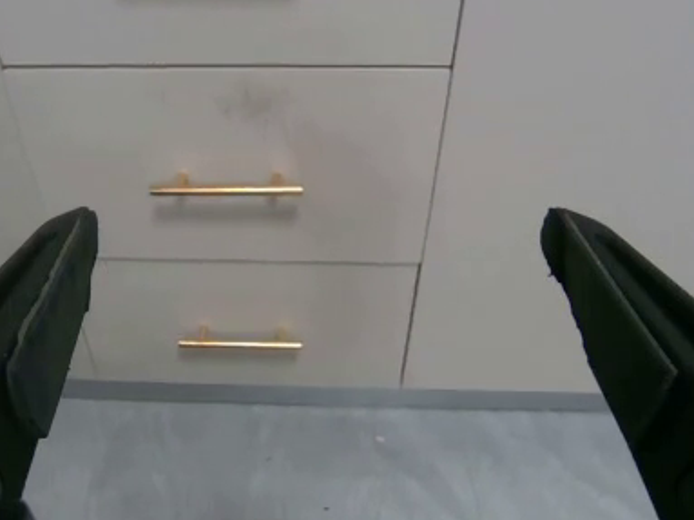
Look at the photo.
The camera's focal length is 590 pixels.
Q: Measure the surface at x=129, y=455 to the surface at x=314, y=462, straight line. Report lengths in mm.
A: I get 249 mm.
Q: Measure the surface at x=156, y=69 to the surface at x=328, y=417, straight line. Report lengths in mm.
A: I get 536 mm.
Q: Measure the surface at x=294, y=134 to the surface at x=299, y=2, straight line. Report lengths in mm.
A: I get 115 mm.
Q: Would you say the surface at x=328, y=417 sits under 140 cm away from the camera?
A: Yep
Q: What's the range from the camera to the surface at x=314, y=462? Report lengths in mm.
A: 779 mm from the camera.
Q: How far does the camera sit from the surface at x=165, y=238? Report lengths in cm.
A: Looks like 59.2 cm.
